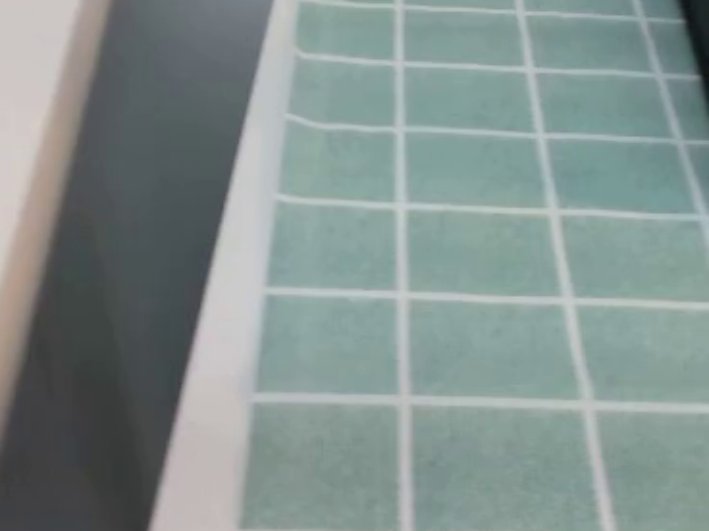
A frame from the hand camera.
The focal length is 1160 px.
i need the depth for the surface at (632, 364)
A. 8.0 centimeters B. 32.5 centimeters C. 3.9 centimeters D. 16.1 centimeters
B. 32.5 centimeters
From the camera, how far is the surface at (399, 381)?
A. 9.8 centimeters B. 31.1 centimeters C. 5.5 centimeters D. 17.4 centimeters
B. 31.1 centimeters
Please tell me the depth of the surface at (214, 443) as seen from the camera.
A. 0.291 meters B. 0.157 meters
A. 0.291 meters
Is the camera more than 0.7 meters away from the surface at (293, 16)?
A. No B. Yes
A. No
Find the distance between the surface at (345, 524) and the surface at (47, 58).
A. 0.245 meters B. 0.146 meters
A. 0.245 meters
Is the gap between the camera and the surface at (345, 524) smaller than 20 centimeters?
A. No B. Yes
A. No
